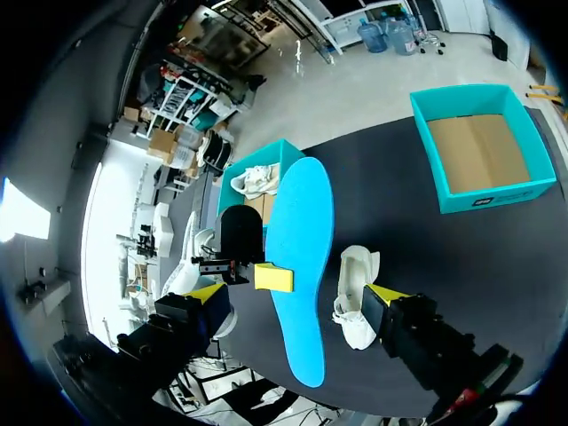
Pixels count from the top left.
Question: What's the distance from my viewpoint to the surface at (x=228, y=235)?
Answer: about 0.244 m

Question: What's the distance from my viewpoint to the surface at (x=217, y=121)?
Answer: about 3.098 m

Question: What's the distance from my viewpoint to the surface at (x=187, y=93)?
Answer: about 2.261 m

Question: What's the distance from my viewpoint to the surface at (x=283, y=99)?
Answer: about 2.221 m

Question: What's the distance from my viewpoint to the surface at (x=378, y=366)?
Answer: about 0.372 m

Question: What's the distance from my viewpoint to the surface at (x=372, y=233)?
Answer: about 0.489 m

